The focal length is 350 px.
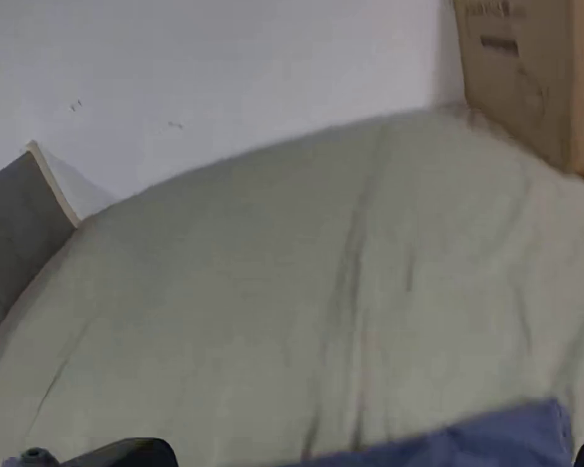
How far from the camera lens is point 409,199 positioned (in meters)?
0.568

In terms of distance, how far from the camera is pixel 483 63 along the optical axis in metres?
0.769

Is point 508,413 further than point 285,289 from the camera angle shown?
No

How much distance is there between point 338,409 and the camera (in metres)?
0.298

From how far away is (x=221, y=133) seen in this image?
113.3cm

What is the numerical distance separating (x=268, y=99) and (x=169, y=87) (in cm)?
32.6

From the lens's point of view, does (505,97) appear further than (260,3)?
No

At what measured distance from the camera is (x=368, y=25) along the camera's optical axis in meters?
0.924

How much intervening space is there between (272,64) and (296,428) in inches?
39.22

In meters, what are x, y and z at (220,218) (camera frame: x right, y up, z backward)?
(-0.153, 0.033, -0.750)

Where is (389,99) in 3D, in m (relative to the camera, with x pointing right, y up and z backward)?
(0.286, 0.427, -1.032)

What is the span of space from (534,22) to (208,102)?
3.019 ft

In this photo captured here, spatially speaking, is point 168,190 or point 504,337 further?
point 168,190

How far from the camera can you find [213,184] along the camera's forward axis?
0.970 meters

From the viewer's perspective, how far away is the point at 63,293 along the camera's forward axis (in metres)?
0.773

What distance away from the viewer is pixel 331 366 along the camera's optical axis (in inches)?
13.52

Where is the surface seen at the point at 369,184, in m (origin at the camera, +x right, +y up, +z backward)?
(0.144, 0.094, -0.657)

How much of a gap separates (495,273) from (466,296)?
0.052 meters

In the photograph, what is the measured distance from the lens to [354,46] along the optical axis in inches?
37.93

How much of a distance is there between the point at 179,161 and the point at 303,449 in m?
1.090

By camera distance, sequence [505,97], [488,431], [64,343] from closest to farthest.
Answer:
[488,431] → [64,343] → [505,97]

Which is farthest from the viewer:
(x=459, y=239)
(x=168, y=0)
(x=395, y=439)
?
(x=168, y=0)

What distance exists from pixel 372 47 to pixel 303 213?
64.4cm
